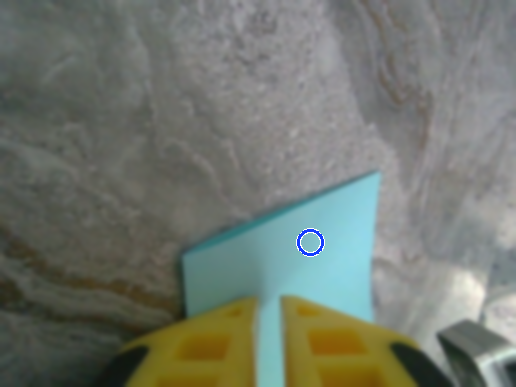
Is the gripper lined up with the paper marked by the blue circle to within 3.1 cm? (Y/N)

Y

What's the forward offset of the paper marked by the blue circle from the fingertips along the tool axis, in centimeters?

2.2 cm

